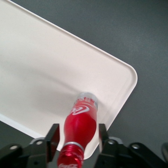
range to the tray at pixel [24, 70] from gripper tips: 8.2 in
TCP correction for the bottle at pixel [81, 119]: 0.2 in to the right, 0.3 in up
